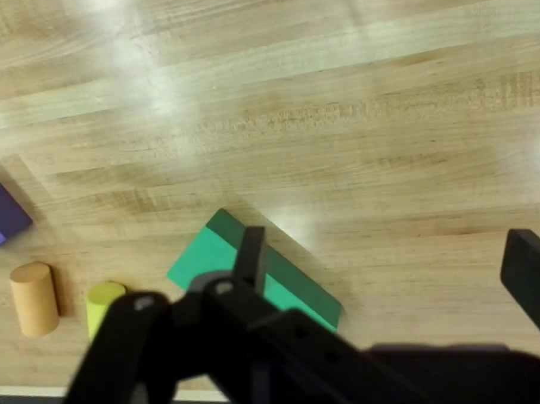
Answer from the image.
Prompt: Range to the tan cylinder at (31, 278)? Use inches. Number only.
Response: 18.5

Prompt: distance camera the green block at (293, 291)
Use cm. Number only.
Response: 39.4

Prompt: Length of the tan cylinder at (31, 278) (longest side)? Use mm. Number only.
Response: 84

